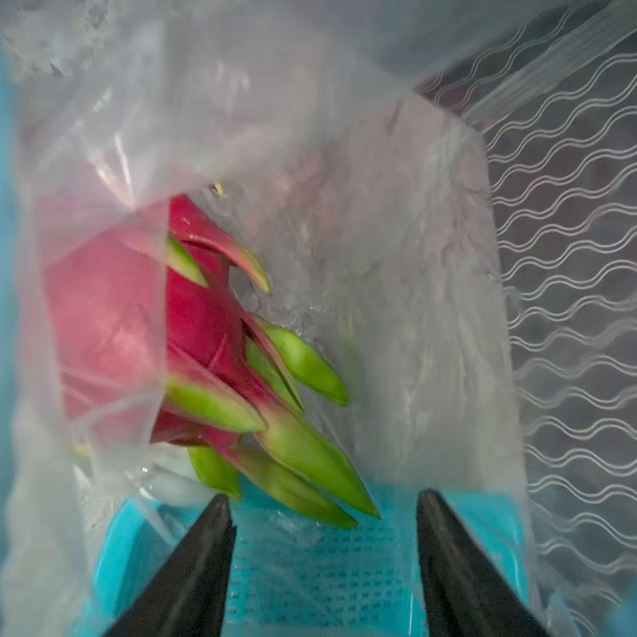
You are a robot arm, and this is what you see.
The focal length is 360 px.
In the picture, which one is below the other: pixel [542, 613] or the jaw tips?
pixel [542, 613]
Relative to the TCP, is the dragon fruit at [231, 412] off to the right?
no
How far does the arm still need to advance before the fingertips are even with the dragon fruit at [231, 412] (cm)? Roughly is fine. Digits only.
5
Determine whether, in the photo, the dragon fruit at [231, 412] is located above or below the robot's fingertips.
above
